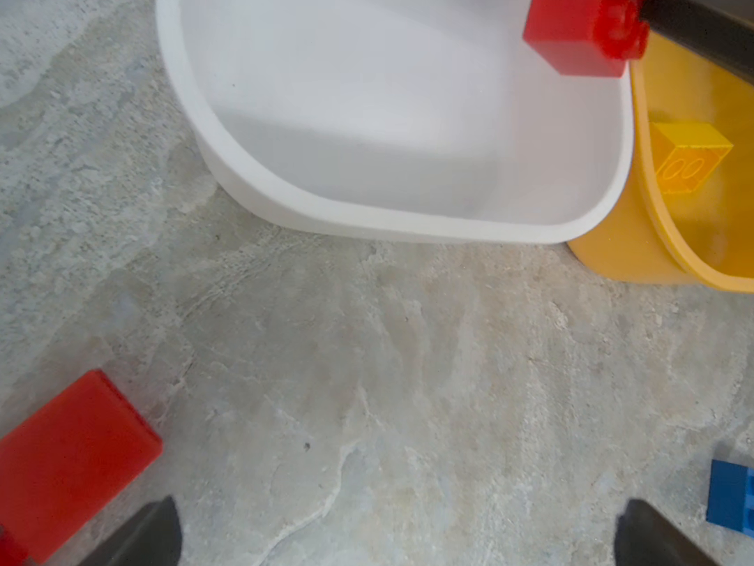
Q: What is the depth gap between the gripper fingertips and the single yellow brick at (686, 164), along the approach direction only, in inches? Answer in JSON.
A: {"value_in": 7.1}
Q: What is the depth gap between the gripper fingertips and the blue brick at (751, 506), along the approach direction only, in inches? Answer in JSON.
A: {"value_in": 4.1}
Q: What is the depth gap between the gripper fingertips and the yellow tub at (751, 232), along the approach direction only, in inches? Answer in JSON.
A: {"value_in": 7.6}
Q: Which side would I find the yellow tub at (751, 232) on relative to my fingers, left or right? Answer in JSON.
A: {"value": "right"}
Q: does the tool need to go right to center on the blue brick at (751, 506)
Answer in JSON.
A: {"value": true}
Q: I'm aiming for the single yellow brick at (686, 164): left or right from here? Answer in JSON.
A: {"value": "right"}
